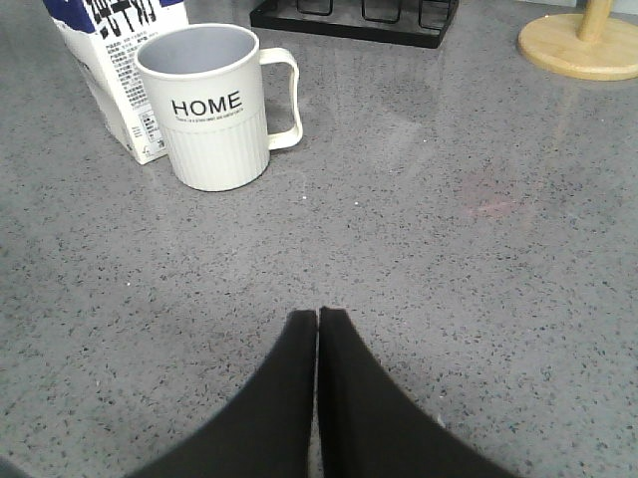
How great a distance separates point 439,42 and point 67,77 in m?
0.388

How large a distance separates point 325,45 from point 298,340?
1.641 ft

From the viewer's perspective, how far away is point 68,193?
380 millimetres

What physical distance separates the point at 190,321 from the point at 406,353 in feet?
0.420

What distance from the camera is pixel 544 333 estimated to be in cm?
28.1

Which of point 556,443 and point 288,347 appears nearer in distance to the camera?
point 288,347

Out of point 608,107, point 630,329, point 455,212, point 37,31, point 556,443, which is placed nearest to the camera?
point 556,443

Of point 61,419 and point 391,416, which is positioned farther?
point 61,419

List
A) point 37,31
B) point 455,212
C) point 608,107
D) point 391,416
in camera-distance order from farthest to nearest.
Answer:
1. point 37,31
2. point 608,107
3. point 455,212
4. point 391,416

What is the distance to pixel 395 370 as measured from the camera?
0.266 meters

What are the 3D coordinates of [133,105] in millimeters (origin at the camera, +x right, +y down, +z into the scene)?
(-140, -94, 378)

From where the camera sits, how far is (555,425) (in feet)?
0.800

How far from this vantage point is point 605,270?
312 millimetres

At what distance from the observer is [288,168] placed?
398mm

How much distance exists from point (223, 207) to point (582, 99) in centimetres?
34.5

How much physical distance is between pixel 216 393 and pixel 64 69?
15.84 inches

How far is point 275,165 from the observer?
0.402 meters

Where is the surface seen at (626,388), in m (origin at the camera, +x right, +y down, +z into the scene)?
(0.161, 0.084, 0.257)

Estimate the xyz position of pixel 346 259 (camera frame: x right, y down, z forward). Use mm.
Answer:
(20, 21, 325)

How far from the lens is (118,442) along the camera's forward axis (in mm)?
245

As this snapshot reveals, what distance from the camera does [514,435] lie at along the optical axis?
241mm

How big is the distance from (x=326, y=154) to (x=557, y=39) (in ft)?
1.002

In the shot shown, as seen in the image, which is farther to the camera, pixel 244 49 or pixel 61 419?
pixel 244 49
